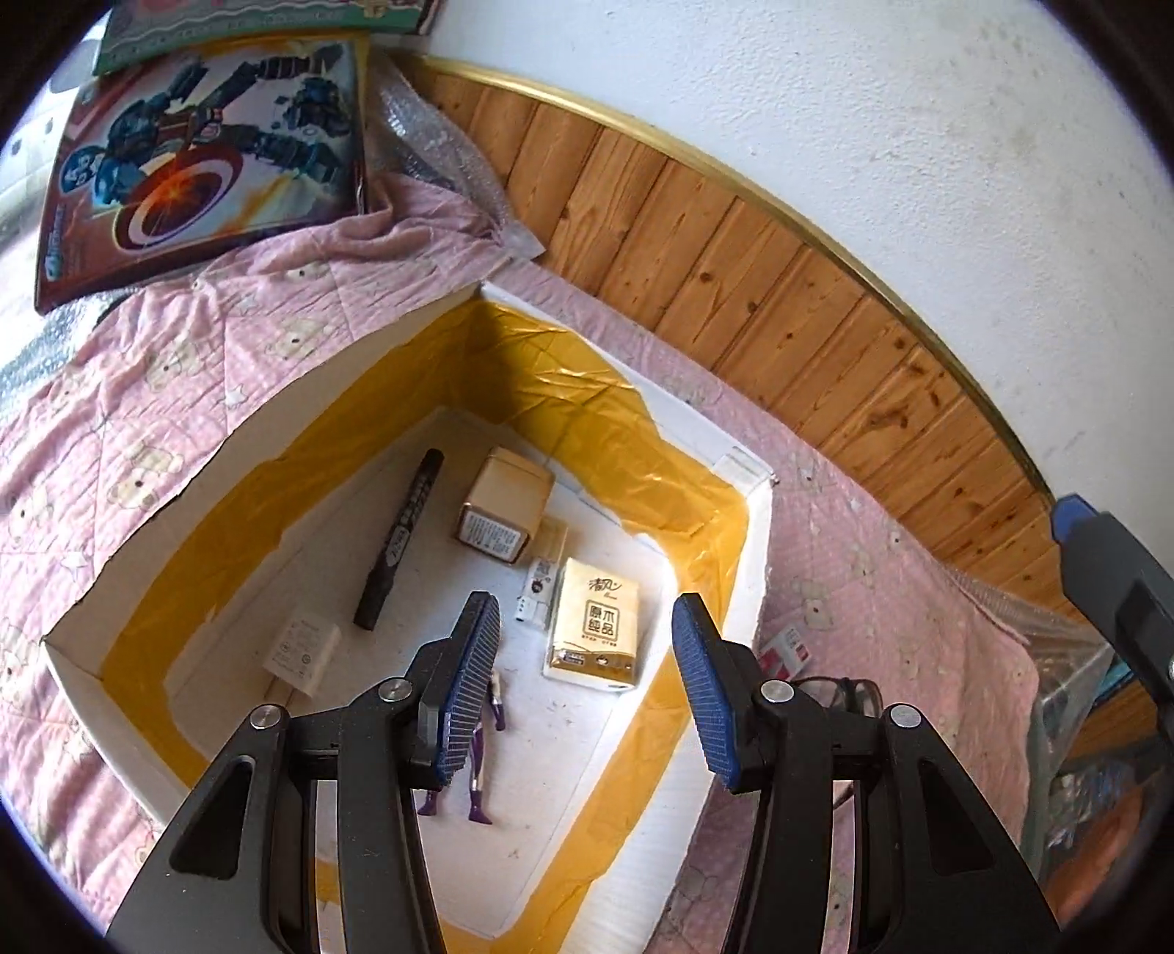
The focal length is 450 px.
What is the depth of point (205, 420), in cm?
24.8
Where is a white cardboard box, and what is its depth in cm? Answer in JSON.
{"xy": [760, 544], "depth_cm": 22.8}
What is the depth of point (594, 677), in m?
0.24
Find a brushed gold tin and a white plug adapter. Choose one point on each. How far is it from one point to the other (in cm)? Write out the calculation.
Brushed gold tin: at (507, 503), depth ≈ 26.3 cm
White plug adapter: at (305, 650), depth ≈ 18.9 cm
Gap in the image plane ≈ 12.1 cm
Depth gap = 26.3 - 18.9 = 7.4 cm
Distance = √(gap in the image plane² + depth gap²) = √(12.1² + 7.4²) = 14.2 cm
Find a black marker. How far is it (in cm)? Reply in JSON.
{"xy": [400, 540], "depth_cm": 25.6}
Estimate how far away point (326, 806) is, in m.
0.16
